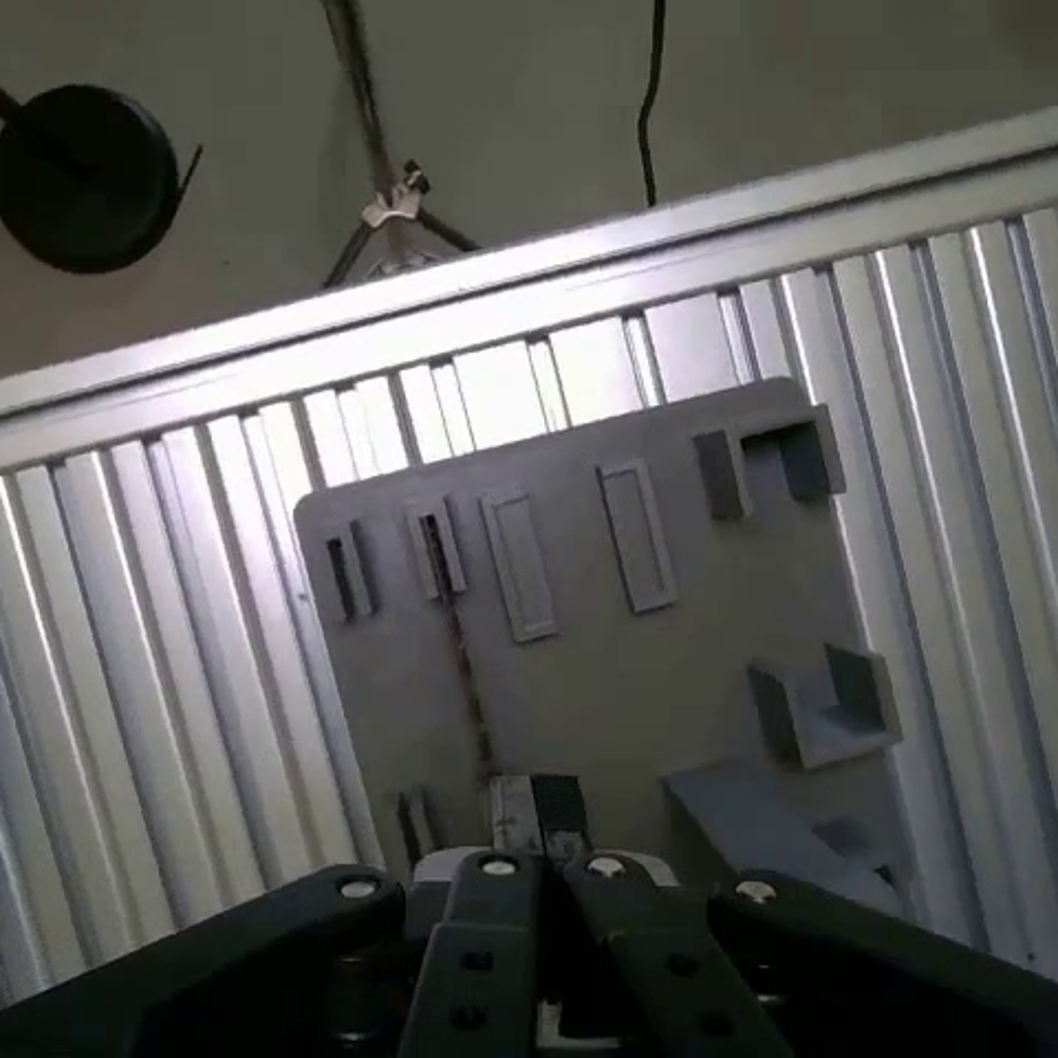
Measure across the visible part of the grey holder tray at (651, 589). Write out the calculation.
True span ≈ 20.6 cm
Edge pixels: (352, 732), (855, 620)
Span in the image = √((855 − 352)² + (732 − 620)²) = 515 px
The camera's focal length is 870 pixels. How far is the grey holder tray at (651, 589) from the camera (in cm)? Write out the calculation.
Distance from the camera = focal length × true span / span in the image = 870 × 20.6 / 515 = 34.8 cm
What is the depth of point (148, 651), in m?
0.350
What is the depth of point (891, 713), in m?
0.311
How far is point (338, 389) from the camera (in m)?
0.349
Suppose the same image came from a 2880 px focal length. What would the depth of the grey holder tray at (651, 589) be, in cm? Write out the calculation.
Distance from the camera = focal length × true span / span in the image = 2880 × 20.6 / 515 = 115.2 cm
